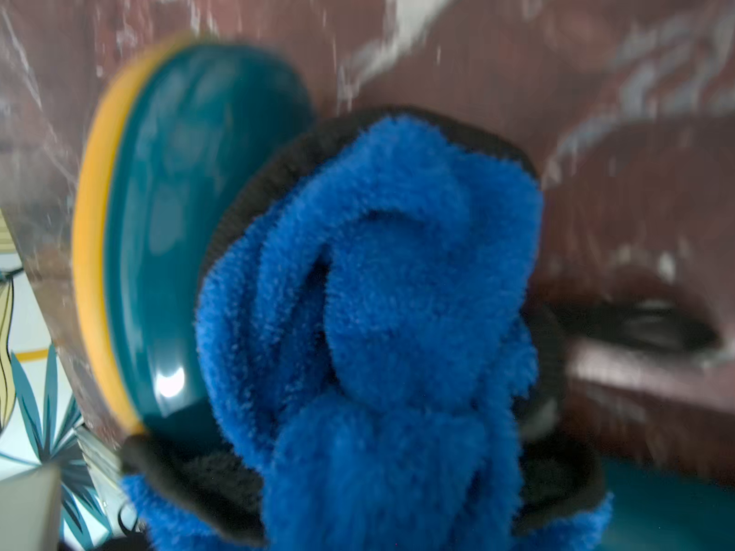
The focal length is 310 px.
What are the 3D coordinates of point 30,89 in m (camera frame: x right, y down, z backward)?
(-0.273, -0.140, -0.240)

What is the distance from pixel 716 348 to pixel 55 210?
1.482ft

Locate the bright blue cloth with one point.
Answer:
(378, 311)

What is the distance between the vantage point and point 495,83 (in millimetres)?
94

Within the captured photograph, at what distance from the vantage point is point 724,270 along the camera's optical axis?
0.08m

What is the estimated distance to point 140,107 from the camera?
0.216 feet

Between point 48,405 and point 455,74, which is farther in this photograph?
point 48,405

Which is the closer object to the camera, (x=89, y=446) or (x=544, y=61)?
(x=544, y=61)

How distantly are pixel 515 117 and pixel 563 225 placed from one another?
0.112ft

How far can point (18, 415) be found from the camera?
461mm

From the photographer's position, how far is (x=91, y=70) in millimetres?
192

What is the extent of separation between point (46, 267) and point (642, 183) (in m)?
0.52

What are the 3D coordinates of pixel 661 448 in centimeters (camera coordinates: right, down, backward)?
(9.4, 5.2, -10.3)

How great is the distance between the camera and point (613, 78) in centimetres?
8.2

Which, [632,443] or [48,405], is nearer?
[632,443]

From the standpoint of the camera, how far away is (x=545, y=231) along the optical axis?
0.10 meters

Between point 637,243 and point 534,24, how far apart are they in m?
0.06

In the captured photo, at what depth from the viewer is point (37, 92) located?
23.5 centimetres
